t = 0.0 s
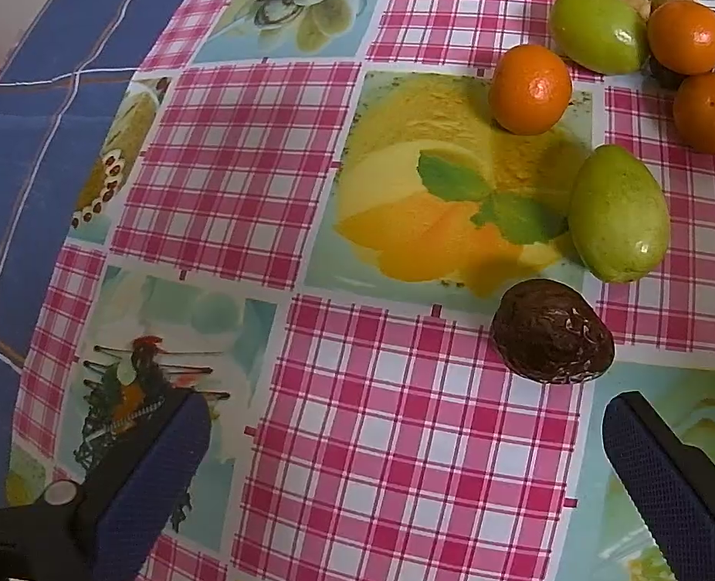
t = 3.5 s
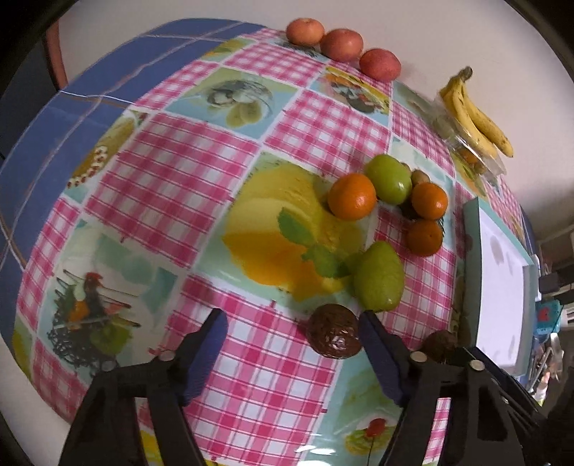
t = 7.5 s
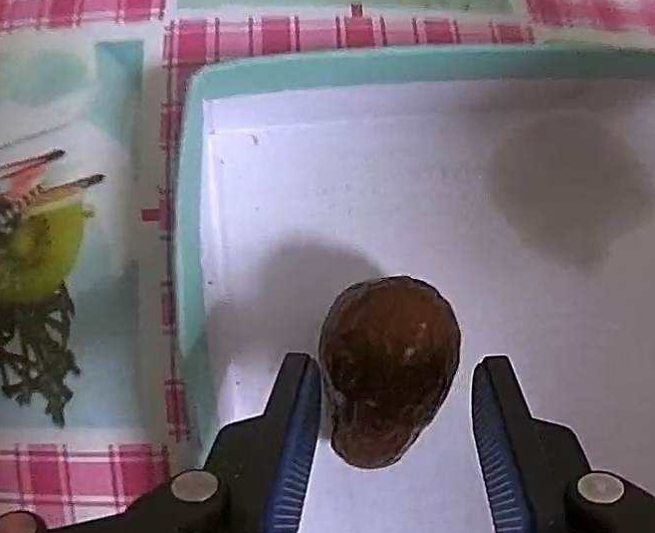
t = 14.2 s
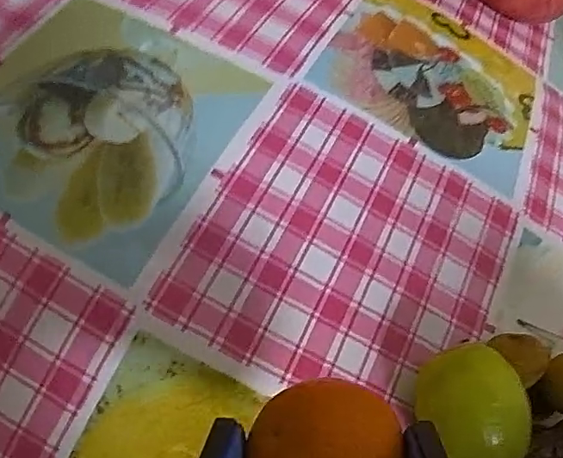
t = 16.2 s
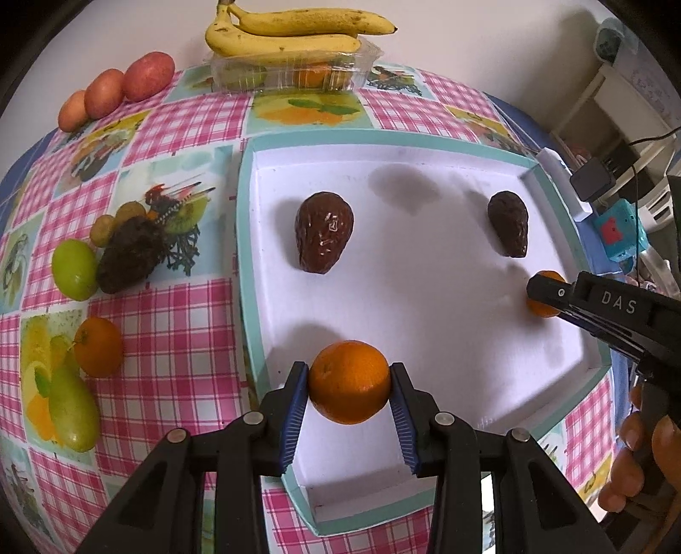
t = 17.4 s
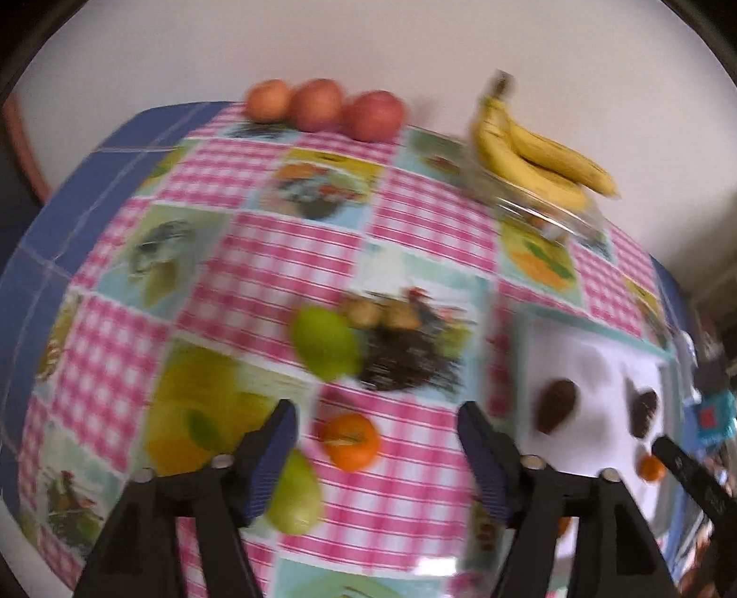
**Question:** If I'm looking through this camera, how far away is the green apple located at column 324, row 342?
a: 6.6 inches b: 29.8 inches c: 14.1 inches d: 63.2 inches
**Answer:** a

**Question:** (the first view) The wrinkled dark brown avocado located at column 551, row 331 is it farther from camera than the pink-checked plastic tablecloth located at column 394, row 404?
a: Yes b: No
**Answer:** b

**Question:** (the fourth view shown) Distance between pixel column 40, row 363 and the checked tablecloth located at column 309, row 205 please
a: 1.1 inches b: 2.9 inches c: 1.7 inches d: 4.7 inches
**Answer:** d

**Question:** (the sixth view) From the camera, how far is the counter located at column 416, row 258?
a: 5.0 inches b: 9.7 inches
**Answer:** b

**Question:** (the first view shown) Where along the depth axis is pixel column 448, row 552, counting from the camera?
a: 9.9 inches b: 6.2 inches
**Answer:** b

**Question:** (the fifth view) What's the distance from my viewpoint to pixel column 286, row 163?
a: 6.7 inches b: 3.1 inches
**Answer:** a

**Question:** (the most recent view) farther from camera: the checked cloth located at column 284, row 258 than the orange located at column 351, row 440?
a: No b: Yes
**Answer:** b

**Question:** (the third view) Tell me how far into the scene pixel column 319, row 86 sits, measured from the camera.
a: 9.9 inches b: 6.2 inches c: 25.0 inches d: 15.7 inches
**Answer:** b

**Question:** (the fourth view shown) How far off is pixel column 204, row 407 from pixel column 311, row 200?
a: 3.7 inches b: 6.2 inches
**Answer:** a

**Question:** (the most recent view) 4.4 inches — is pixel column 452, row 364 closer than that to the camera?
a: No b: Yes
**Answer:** a

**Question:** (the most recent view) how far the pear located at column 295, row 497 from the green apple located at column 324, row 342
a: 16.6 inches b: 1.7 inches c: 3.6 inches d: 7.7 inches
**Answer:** c

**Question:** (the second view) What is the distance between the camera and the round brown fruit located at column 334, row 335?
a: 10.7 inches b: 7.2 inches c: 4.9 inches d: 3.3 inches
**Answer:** c

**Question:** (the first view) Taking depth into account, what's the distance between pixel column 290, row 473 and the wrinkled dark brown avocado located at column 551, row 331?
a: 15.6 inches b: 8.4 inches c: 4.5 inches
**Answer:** c

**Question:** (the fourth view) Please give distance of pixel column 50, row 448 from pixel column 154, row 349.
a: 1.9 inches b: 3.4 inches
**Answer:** a

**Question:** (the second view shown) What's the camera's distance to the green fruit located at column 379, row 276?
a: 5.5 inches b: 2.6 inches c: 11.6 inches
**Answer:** a

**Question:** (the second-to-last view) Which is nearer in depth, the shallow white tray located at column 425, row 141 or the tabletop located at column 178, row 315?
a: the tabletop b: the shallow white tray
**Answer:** a

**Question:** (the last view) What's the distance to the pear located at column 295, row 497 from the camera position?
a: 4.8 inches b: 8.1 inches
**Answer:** a

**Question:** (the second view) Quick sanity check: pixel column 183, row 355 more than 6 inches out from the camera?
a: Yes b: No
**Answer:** b

